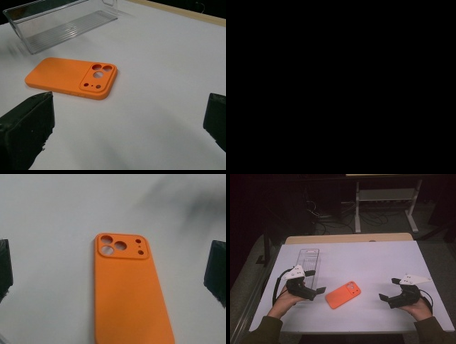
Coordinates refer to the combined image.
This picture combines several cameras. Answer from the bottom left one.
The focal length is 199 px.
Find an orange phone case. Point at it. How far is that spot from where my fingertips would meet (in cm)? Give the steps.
Where the fingertips would meet: pixel (107, 247), depth ~ 11.4 cm
Orange phone case: pixel (128, 289), depth ~ 21.8 cm
Forward = object depth - fingertip depth = 21.8 - 11.4 = 10.4 cm
Right of the fingertips ~ 3.2 cm
Down from the fingertips ~ 5.3 cm
Total distance = sqrt(forward**2 + right**2 + down**2) = sqrt(10.4**2 + 3.2**2 + 5.3**2) = 12.1 cm
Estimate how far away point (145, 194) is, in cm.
38.6
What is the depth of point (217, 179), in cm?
44.9
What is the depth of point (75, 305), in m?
0.214
